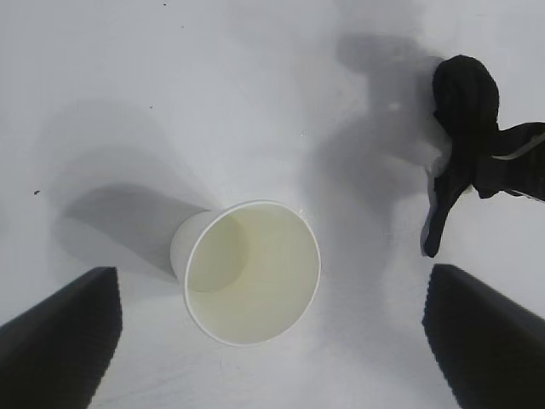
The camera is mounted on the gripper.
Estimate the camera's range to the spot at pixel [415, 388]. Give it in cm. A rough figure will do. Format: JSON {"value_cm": 35}
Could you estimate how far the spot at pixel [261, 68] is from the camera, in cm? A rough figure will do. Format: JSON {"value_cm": 29}
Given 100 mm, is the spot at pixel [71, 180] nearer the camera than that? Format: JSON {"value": false}
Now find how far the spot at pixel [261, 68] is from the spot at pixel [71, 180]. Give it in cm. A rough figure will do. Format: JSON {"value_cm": 14}
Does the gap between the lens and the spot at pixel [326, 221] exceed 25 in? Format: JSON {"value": false}
